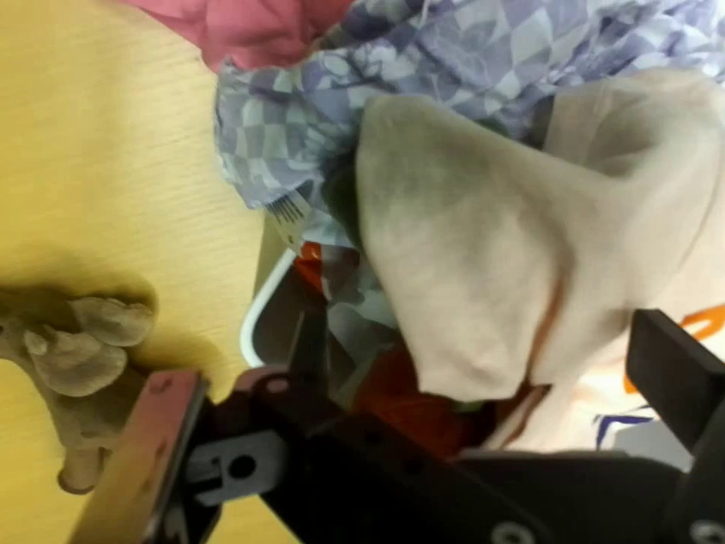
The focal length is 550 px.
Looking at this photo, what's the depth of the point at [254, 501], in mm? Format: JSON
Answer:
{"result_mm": 503}
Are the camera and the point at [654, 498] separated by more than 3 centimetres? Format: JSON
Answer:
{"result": true}
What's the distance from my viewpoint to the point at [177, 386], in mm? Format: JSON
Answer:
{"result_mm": 114}
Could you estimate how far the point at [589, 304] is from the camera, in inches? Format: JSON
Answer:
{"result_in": 5.9}
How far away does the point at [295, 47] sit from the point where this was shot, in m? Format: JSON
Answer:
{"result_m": 0.333}
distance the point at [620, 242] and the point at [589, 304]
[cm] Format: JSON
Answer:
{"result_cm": 1.9}
